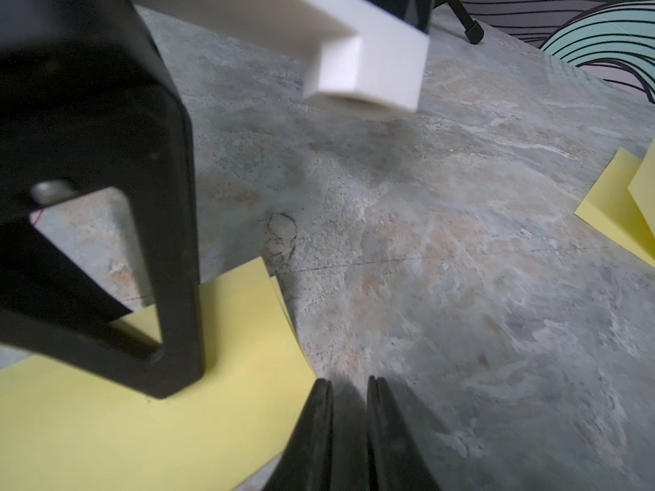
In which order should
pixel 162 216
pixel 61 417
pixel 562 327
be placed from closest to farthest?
pixel 162 216, pixel 61 417, pixel 562 327

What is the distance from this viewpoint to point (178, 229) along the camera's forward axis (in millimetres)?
65

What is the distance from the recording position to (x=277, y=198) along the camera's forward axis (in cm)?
14.9

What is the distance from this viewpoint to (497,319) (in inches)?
4.70

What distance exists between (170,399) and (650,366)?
0.194 m

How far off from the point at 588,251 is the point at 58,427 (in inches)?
9.41

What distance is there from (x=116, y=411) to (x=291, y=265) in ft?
0.238

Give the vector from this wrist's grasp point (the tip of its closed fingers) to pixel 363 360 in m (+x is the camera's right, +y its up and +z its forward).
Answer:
(0.007, 0.009, 0.010)

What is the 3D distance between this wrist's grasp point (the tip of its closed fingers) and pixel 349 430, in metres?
0.009

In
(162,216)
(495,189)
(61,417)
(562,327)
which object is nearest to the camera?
(162,216)

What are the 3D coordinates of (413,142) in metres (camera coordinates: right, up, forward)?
(0.062, 0.069, 0.192)

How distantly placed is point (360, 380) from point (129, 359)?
0.235ft

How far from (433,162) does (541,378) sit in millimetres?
127

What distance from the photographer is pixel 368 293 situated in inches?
4.78

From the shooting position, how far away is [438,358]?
0.354 feet

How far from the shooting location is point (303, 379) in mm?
99

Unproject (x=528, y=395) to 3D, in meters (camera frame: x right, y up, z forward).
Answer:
(0.078, -0.054, 0.103)

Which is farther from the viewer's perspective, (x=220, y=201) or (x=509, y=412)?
(x=220, y=201)

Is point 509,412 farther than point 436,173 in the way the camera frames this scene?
No

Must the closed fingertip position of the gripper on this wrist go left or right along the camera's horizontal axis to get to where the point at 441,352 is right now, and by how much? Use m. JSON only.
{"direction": "right", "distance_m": 0.039}

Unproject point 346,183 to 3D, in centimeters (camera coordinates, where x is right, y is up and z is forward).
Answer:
(1.2, 3.3, 15.9)

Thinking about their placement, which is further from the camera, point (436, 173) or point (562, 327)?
point (436, 173)

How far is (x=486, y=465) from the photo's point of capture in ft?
0.294

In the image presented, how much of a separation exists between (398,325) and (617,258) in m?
0.138

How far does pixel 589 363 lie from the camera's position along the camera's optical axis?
0.365ft

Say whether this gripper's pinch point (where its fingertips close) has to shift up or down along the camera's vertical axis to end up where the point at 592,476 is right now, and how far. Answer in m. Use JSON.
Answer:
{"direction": "down", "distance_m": 0.025}

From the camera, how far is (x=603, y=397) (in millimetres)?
104
